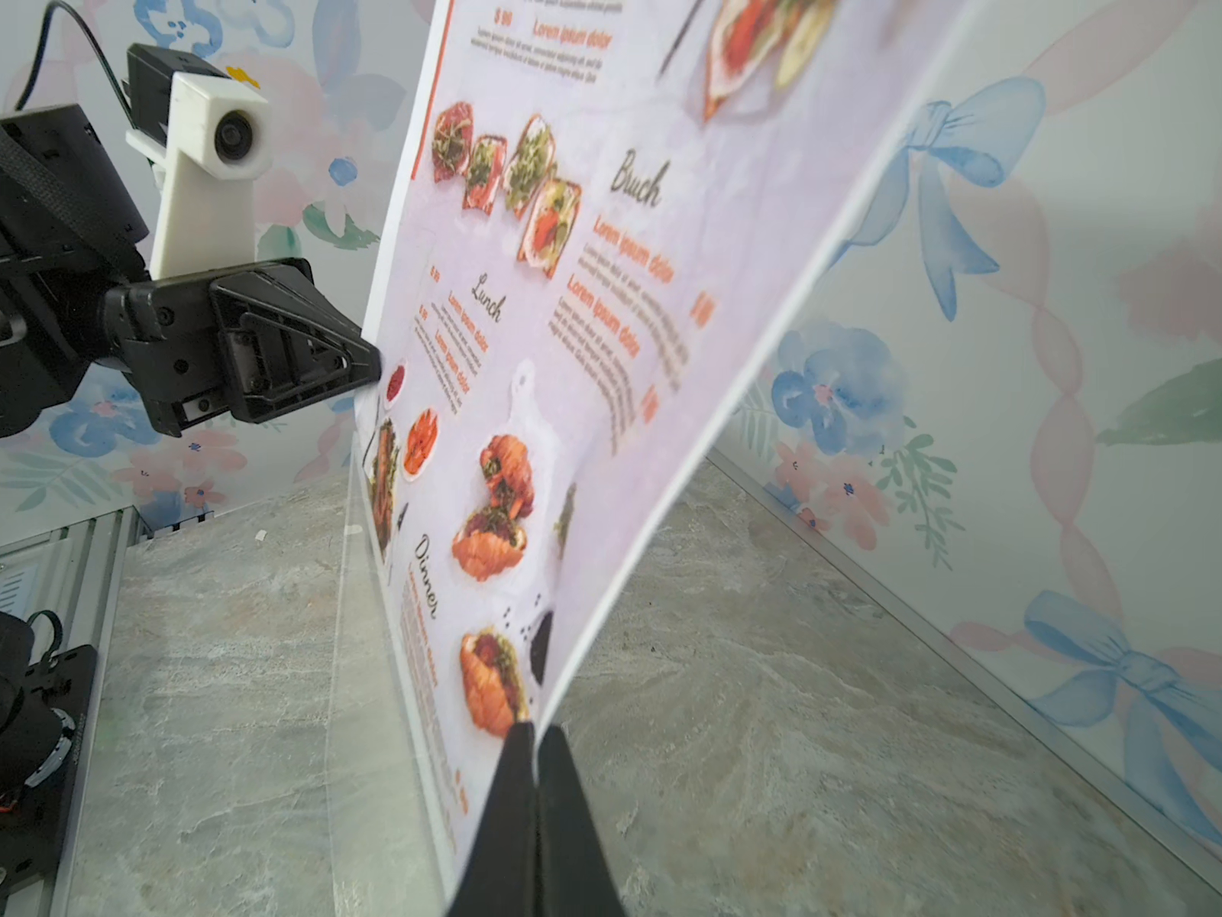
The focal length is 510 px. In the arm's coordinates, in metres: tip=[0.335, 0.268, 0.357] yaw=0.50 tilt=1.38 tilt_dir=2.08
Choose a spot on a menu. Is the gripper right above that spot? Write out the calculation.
Menu: at (648, 150)
Where the gripper would land: below the picture
Offset right in the picture ~ 0.019 m
Offset up in the picture ~ 0.067 m
Picture right, in the arm's axes = (cos(yaw), sin(yaw)) = (cos(0.50), sin(0.50)) = (0.878, 0.479)
Picture up, in the arm's axes = (-sin(yaw), cos(yaw)) = (-0.479, 0.878)
Move = offset right * picture right + offset up * picture up = 0.019 * (0.878, 0.479) + 0.067 * (-0.479, 0.878) = (-0.015, 0.068) m
Target = tip + move = (0.335, 0.268) + (-0.015, 0.068) = (0.320, 0.336) m
Distance to move = sqrt((-0.015)**2 + 0.068**2) = 0.070 m
Lined up (within 0.02 m)? 0.070 >= 0.02, so no
